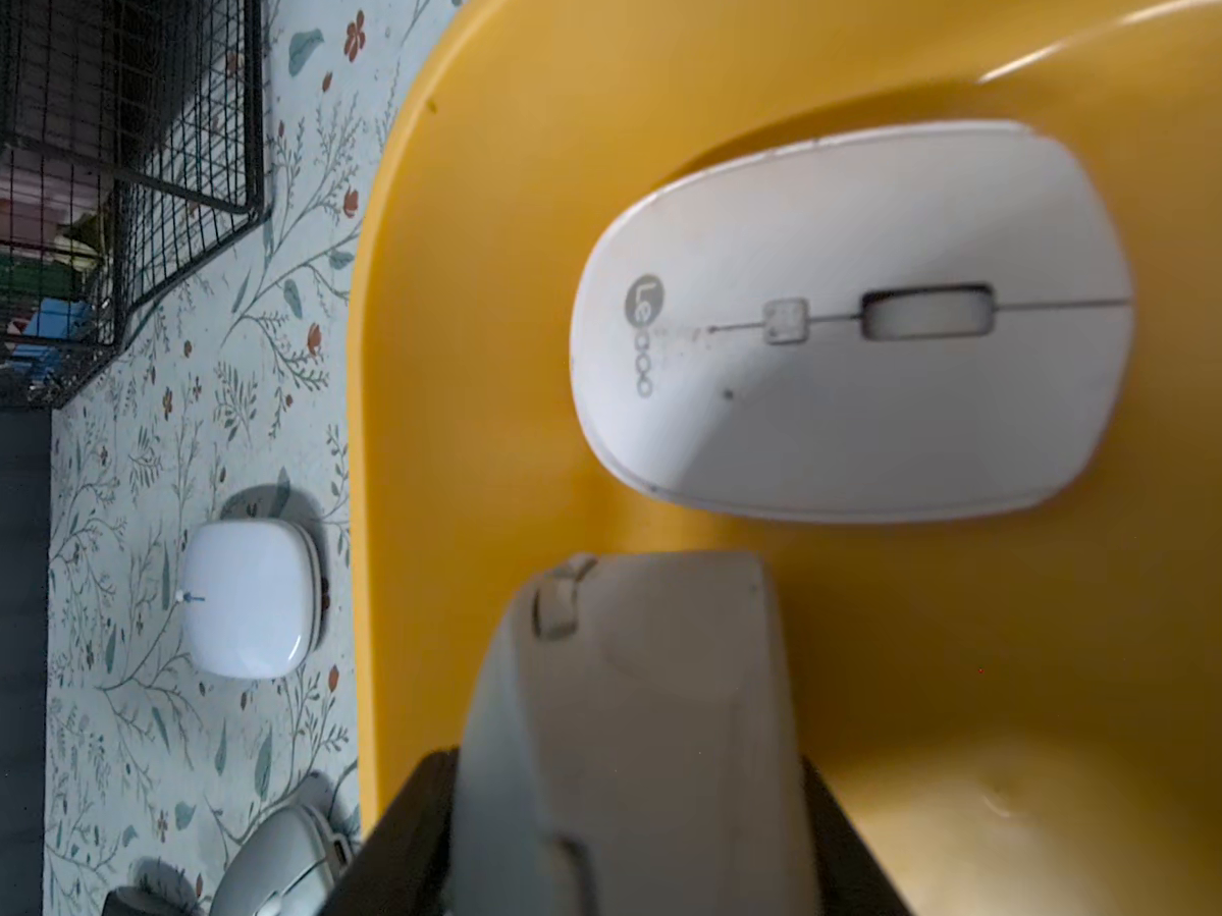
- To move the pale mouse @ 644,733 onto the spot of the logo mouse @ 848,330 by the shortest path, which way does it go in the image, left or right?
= right
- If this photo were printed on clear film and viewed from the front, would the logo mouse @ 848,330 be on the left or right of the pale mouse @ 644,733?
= right
